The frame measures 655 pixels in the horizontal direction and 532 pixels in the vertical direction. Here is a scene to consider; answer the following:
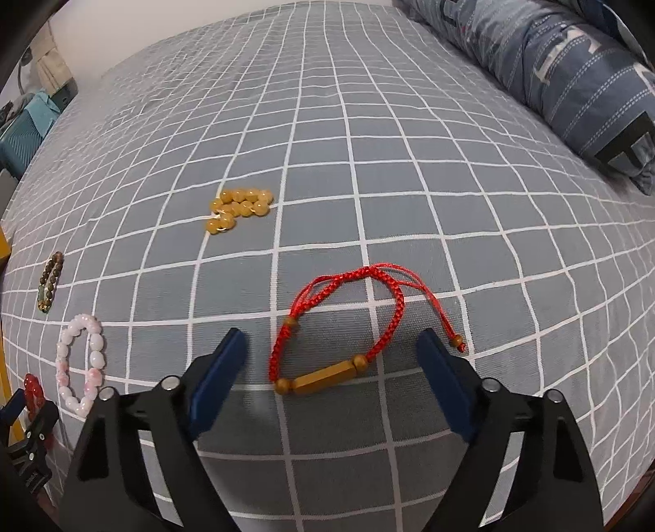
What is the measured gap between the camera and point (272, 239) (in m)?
0.145

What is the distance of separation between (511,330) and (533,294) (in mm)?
32

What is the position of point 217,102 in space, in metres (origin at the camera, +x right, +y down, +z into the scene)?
(-0.157, -0.220, 0.259)

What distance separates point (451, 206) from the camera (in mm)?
154

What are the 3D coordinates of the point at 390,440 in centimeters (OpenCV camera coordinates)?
(2.6, 8.1, 9.5)

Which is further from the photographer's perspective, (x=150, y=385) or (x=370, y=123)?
(x=370, y=123)

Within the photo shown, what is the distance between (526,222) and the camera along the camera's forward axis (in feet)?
0.480

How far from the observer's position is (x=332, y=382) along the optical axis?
0.105 meters

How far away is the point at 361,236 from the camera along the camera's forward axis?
5.68 inches

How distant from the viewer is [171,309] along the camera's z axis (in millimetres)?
124

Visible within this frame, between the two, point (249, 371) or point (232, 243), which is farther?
point (232, 243)

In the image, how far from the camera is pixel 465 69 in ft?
1.116

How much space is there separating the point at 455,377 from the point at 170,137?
1.104 ft

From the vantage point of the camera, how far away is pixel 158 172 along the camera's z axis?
0.614 ft

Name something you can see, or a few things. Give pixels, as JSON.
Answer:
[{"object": "folded blue duvet", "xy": [573, 61]}, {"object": "red cord bracelet", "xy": [323, 378]}]

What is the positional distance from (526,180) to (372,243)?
0.546 feet

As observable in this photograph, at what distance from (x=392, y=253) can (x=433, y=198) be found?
5.7 centimetres

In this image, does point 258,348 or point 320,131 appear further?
point 320,131
